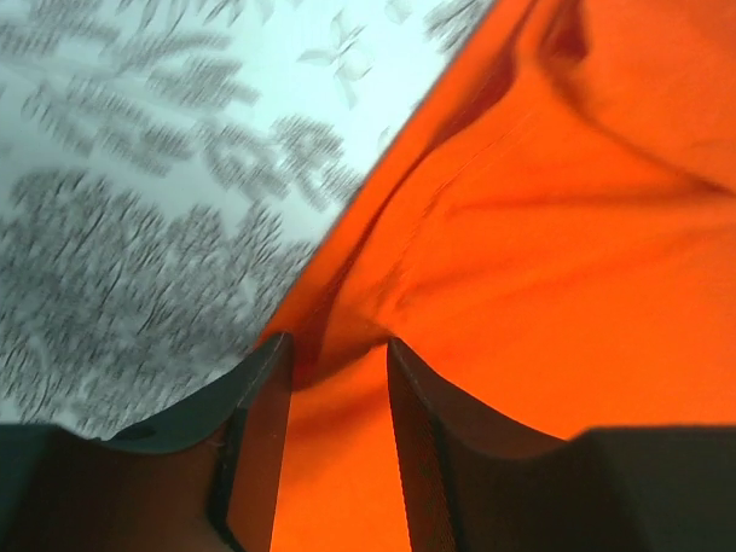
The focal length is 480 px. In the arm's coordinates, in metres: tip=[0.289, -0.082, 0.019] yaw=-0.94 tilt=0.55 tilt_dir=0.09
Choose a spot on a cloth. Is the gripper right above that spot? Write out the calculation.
Cloth: at (538, 236)
Spot straight below the gripper: (333, 344)
Gap right in the image ≈ 0.071 m
Gap up in the image ≈ 0.030 m
Image right, in the arm's axes = (cos(yaw), sin(yaw)) = (cos(-0.94), sin(-0.94)) = (0.590, -0.808)
Image up, in the arm's axes = (-sin(yaw), cos(yaw)) = (0.808, 0.590)
Move = gap right × image right + gap up × image up = 0.071 × (0.590, -0.808) + 0.030 × (0.808, 0.590) = (0.066, -0.040) m
Goal = tip + move = (0.289, -0.082) + (0.066, -0.040) = (0.355, -0.122) m
Distance to move = √(0.066² + (-0.040)²) = 0.077 m
Lined up (within 0.02 m)? 0.077 ≥ 0.02, so no
